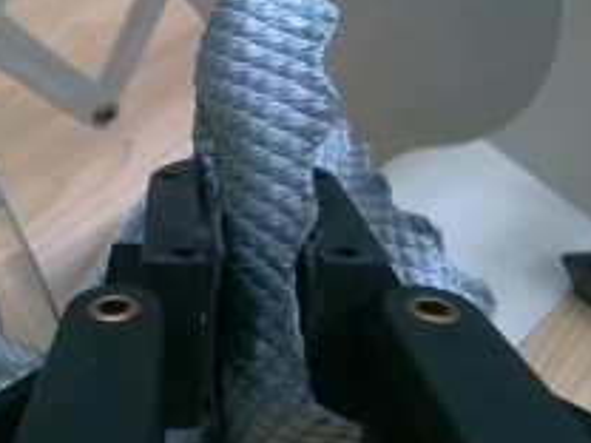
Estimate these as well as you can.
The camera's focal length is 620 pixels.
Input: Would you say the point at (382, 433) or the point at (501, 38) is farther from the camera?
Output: point at (501, 38)
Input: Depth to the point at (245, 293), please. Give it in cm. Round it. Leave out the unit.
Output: 9
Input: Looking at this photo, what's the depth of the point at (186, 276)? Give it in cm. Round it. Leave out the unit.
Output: 8
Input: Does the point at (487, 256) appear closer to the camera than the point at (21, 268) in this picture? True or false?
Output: False.
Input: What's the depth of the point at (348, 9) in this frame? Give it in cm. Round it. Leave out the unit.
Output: 17
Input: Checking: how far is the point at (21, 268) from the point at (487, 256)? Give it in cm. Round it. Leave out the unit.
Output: 17
